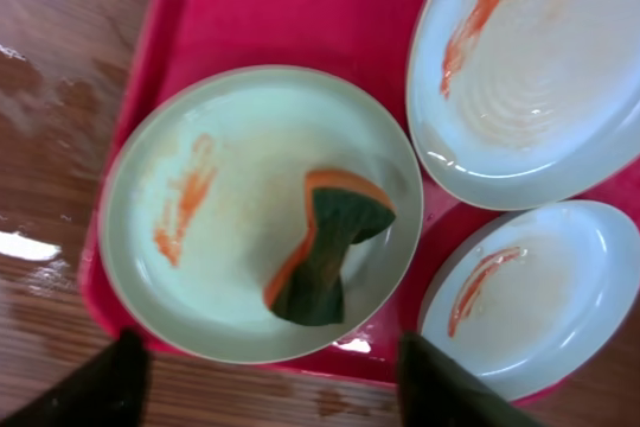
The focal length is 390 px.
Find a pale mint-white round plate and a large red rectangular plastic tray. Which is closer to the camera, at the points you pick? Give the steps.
Pale mint-white round plate: at (204, 227), depth ≈ 23.2 cm
Large red rectangular plastic tray: at (344, 37), depth ≈ 20.4 cm
Comparison: 20.4 < 23.2
Closer: large red rectangular plastic tray
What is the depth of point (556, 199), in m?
0.25
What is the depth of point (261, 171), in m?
0.22
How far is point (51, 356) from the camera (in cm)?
25.3
